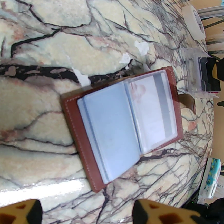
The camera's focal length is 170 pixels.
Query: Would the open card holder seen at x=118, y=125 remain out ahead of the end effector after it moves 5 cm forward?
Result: yes
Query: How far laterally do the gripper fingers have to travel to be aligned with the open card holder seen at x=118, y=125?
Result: right by 4.1 cm
